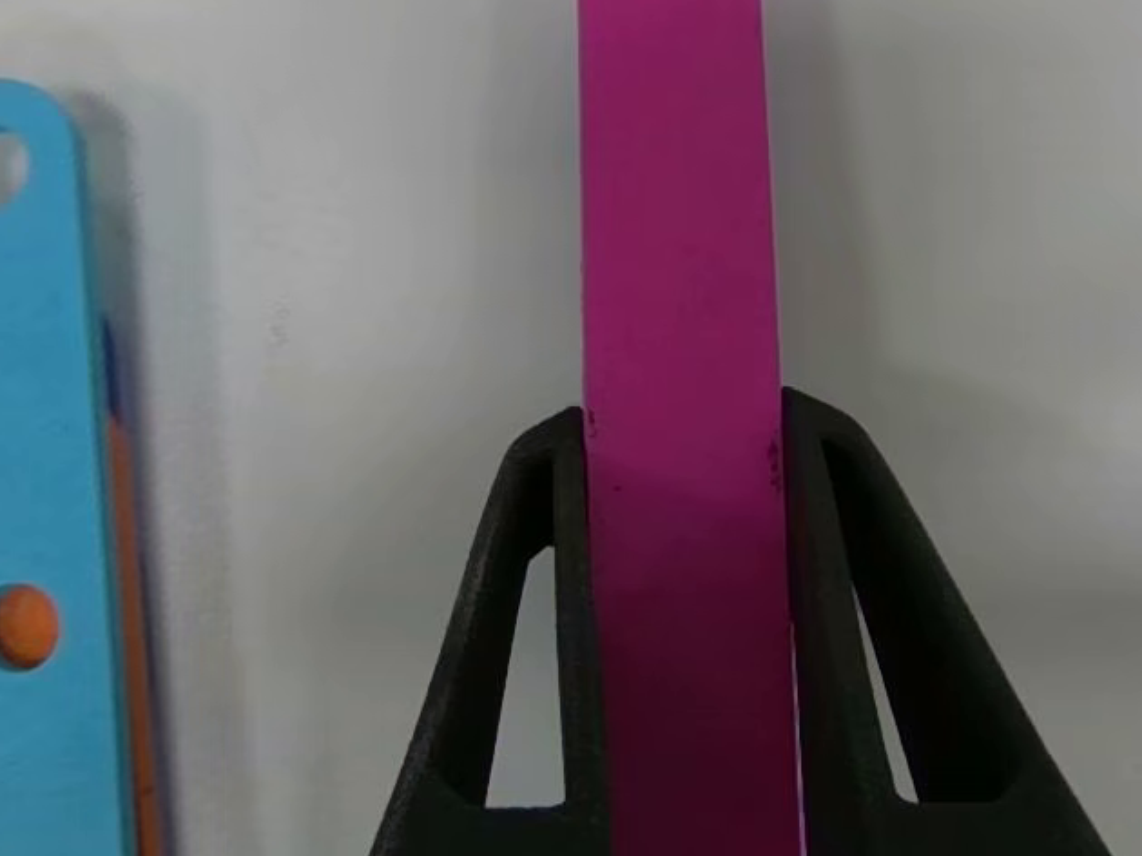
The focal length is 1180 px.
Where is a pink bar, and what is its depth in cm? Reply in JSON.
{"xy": [682, 282], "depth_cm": 12.2}
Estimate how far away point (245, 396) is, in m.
0.14
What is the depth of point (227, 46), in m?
0.14
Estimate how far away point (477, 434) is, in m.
0.13
